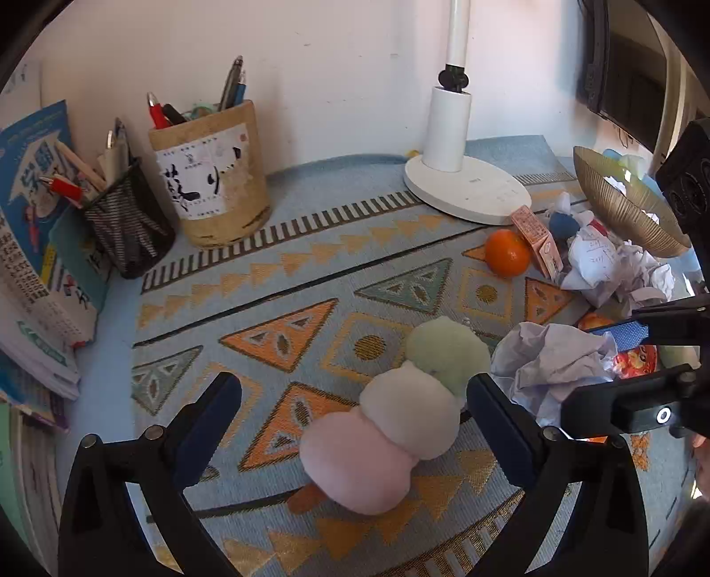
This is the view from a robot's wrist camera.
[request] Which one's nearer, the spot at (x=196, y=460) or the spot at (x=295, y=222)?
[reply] the spot at (x=196, y=460)
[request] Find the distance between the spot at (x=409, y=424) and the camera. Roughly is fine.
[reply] 4 in
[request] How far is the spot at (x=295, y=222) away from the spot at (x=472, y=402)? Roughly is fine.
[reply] 8 in
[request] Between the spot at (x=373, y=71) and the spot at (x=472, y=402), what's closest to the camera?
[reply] the spot at (x=472, y=402)
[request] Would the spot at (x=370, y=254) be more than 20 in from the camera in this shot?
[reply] no
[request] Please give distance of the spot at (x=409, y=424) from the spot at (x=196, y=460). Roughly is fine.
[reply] 3 in
